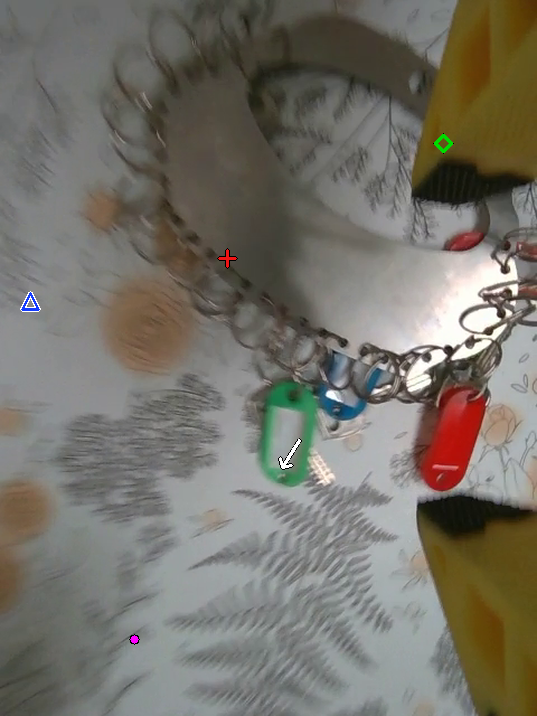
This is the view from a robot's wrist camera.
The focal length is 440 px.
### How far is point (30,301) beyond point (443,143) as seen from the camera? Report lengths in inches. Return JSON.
{"result_in": 4.7}

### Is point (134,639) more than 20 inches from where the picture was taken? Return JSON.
{"result": false}

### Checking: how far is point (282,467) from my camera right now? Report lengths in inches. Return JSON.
{"result_in": 7.8}

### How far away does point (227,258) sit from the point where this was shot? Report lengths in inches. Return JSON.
{"result_in": 7.4}

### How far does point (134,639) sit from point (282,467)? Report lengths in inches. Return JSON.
{"result_in": 4.4}

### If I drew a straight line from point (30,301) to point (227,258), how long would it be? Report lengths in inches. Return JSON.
{"result_in": 3.5}

